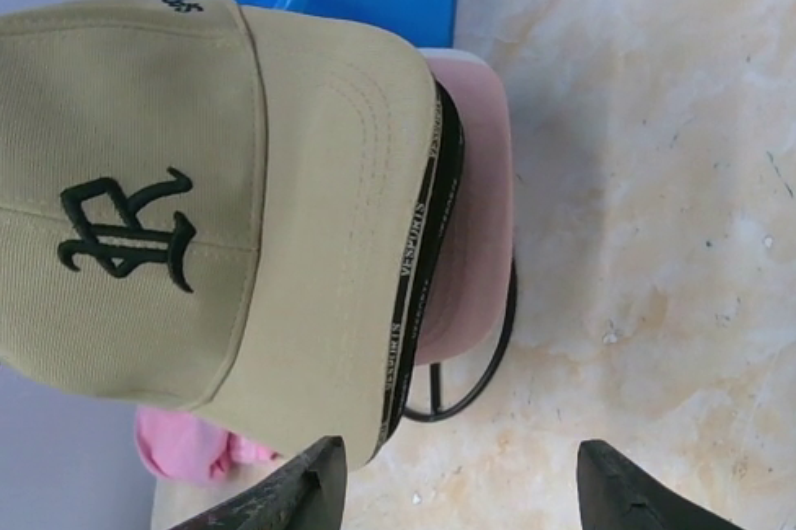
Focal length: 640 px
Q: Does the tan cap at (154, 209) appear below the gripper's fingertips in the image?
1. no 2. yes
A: 1.
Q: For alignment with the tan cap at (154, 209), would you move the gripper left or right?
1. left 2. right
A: 1.
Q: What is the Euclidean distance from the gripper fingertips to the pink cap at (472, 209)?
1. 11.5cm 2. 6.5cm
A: 1.
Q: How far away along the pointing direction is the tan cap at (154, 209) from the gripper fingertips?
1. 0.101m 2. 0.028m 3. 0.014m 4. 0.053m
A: 1.
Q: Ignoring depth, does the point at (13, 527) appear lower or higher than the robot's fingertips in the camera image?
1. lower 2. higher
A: 1.
